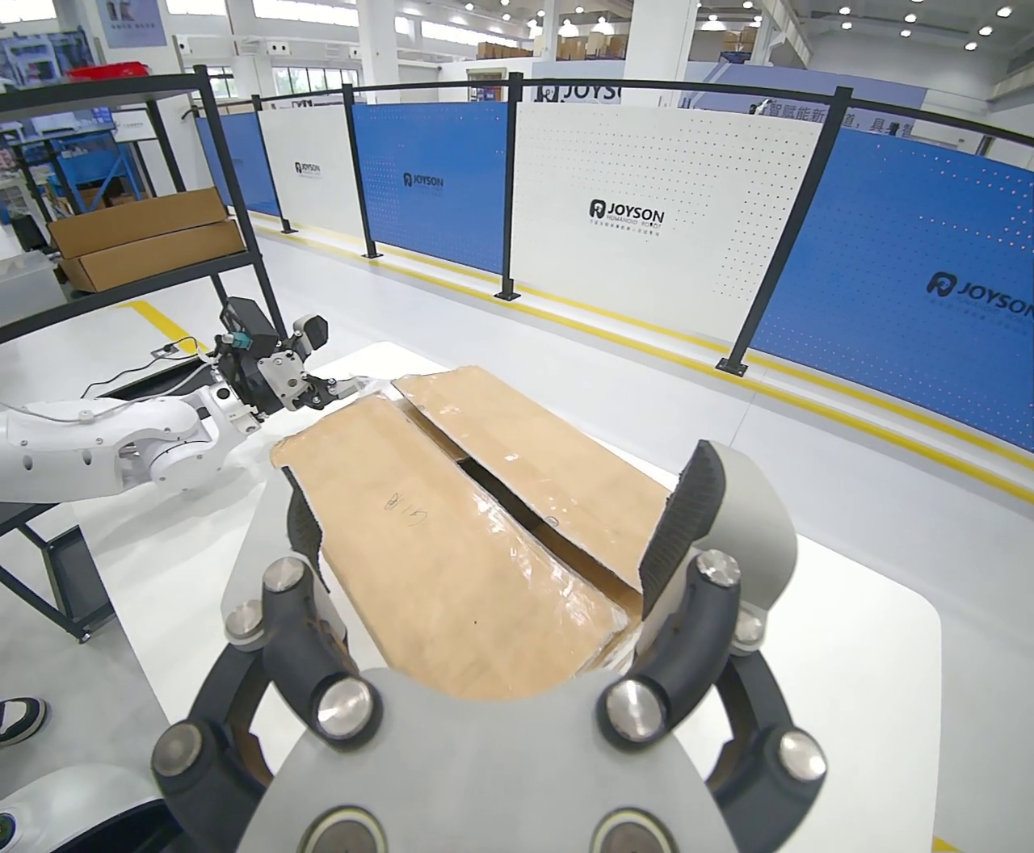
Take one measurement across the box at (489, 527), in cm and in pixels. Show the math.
Actual size ~ 23.4 cm
Opposite edges: (351, 601), (619, 459)
Size in the image = sqrt((619 - 351)**2 + (601 - 459)**2) = 303 px
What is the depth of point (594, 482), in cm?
31.7
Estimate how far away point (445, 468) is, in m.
0.315
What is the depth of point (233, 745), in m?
0.066
